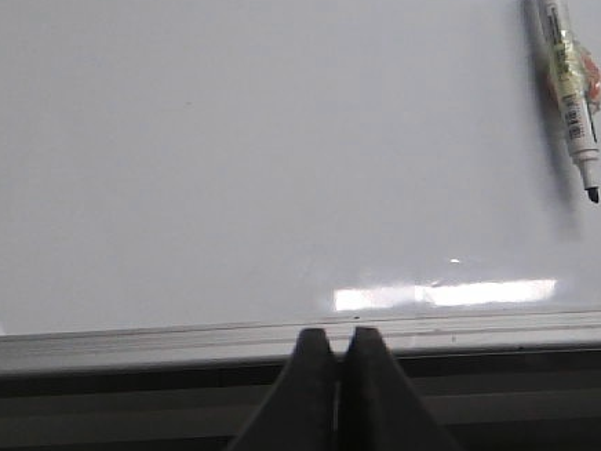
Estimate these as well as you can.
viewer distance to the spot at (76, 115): 0.36 metres
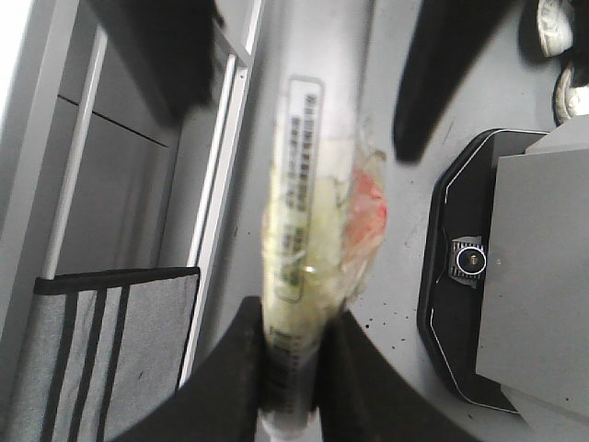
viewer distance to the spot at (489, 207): 0.84 metres
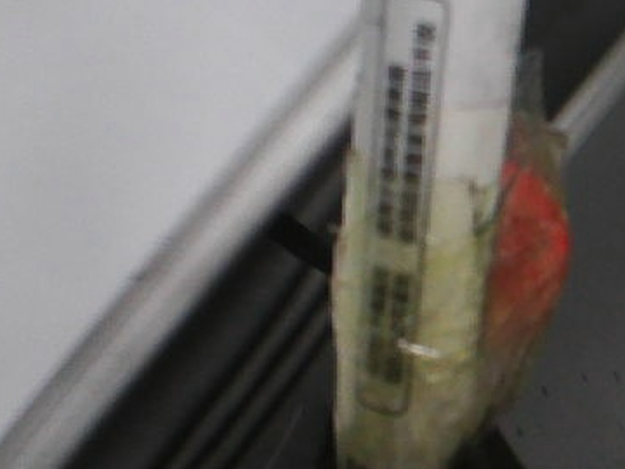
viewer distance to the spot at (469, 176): 0.08 metres
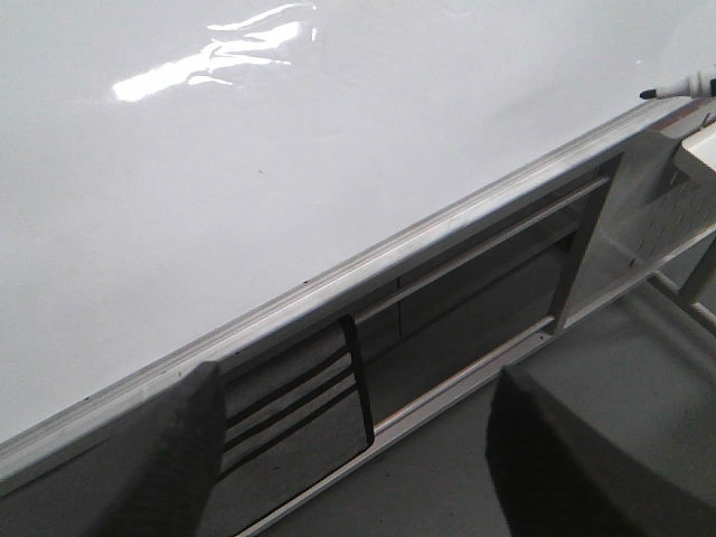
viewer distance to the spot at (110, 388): 0.31 metres
